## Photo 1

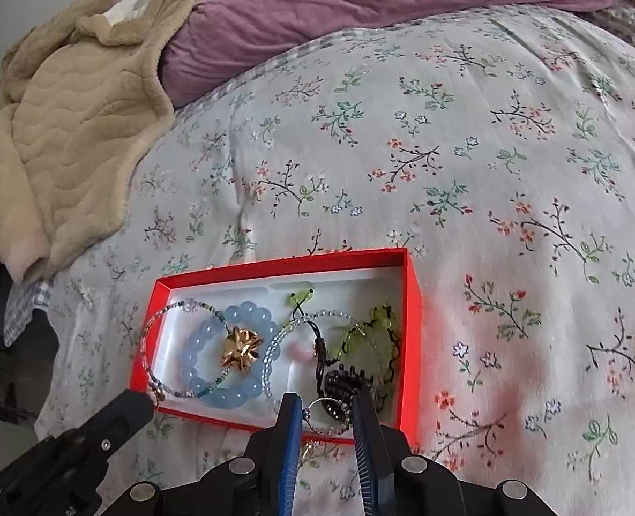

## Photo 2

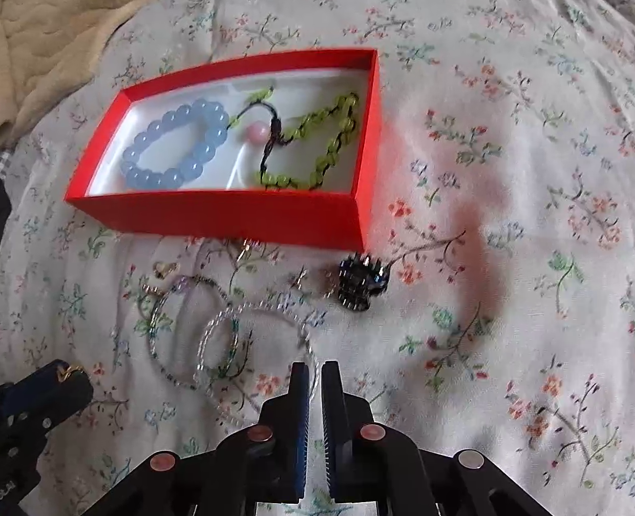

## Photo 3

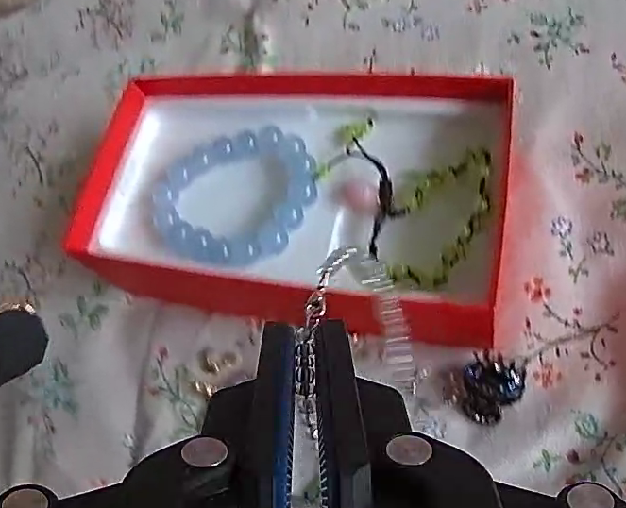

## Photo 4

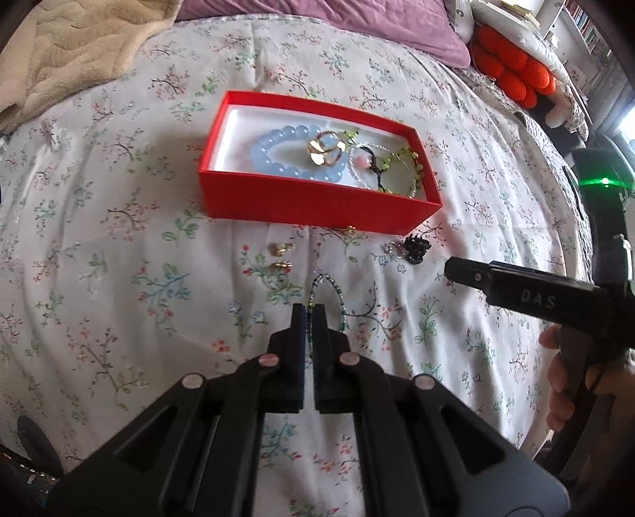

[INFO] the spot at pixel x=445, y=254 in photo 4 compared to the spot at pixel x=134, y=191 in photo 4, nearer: spot at pixel x=134, y=191 in photo 4
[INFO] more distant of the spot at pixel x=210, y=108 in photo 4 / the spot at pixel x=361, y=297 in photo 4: spot at pixel x=210, y=108 in photo 4
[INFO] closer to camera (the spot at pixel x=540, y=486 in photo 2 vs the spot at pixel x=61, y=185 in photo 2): spot at pixel x=540, y=486 in photo 2
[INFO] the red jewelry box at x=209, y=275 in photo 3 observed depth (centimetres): 22
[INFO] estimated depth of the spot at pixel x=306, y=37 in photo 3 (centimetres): 32
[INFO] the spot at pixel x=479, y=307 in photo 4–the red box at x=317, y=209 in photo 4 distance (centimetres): 19
